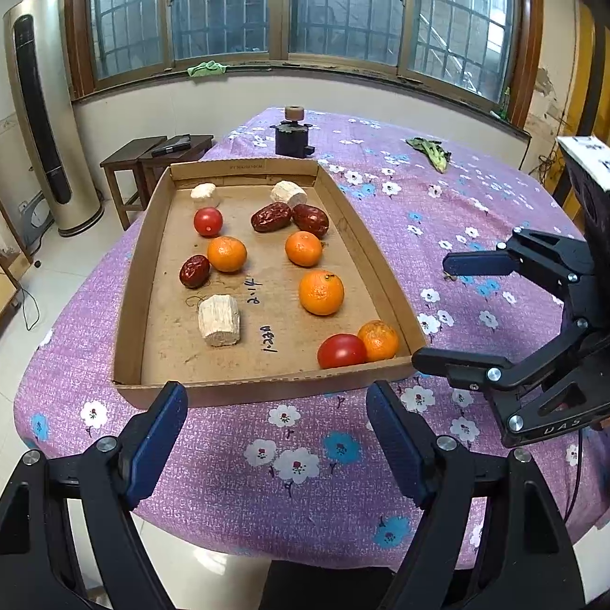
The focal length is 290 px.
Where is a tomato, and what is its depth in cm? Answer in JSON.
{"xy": [341, 350], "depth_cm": 18.1}
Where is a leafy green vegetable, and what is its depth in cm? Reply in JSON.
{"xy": [432, 149], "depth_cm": 52.0}
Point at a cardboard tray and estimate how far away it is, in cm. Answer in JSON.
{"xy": [161, 346], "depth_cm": 20.2}
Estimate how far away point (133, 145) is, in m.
1.331
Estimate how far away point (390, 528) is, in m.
0.128
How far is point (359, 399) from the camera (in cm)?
18.8
